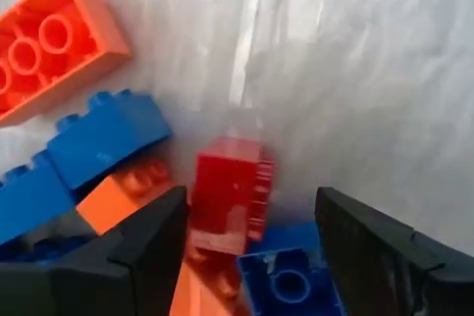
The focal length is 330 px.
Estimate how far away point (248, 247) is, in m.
0.109
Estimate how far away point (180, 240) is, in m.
0.095
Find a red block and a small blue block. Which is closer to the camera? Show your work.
Red block: at (231, 191), depth ≈ 10.1 cm
Small blue block: at (11, 207), depth ≈ 12.2 cm
Comparison: 10.1 < 12.2
Answer: red block
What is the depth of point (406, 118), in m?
0.114
